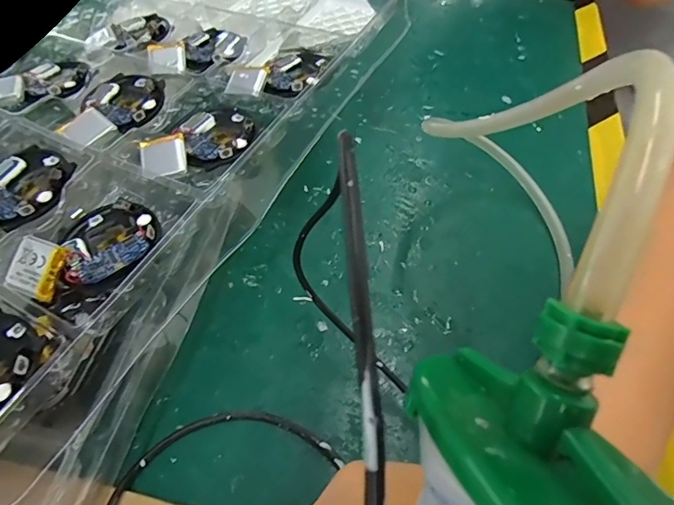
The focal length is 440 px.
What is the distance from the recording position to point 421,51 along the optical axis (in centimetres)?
34.9

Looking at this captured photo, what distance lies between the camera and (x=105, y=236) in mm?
188

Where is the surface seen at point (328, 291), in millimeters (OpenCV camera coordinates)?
(-4, 20, 228)

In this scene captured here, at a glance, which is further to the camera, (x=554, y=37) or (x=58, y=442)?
(x=554, y=37)

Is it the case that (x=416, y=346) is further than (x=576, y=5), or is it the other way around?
(x=576, y=5)

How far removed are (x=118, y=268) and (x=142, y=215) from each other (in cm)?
2.7

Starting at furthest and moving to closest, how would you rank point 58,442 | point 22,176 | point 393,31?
point 393,31
point 22,176
point 58,442

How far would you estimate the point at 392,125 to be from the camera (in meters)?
0.30

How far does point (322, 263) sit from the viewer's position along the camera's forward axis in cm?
23.7

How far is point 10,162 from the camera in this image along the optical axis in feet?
0.69

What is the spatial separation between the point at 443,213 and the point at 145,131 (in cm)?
16.7

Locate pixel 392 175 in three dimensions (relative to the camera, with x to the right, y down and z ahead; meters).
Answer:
(0.034, -0.047, 0.273)

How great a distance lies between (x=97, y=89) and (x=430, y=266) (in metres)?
0.21

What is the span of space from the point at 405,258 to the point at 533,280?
6.6 cm

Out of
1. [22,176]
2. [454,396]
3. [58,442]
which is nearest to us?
[454,396]

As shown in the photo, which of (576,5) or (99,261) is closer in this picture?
(99,261)

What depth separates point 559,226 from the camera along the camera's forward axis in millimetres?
242

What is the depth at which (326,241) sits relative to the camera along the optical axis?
0.805 ft

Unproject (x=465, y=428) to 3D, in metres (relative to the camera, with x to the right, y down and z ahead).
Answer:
(0.018, 0.024, 0.061)

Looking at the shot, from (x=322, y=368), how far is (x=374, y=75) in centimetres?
22.0

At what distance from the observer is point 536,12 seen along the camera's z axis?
1.241 feet

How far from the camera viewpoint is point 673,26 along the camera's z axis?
1.684 feet

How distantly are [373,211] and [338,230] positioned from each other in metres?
0.02
